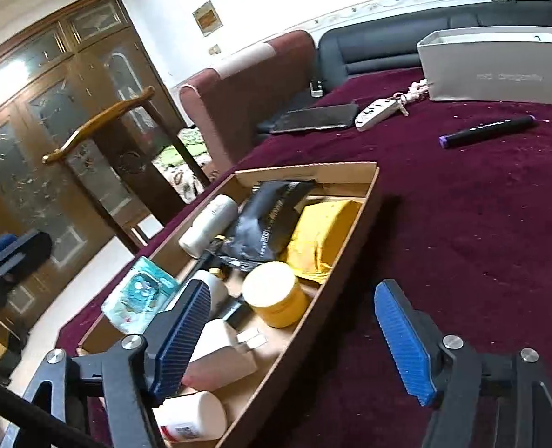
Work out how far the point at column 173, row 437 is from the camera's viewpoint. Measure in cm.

13.2

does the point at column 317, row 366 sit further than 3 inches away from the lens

yes

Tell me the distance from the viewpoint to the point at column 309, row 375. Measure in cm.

16.6

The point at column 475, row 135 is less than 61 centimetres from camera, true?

yes

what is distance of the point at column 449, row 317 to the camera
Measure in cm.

15.2

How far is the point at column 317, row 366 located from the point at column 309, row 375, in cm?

0.8

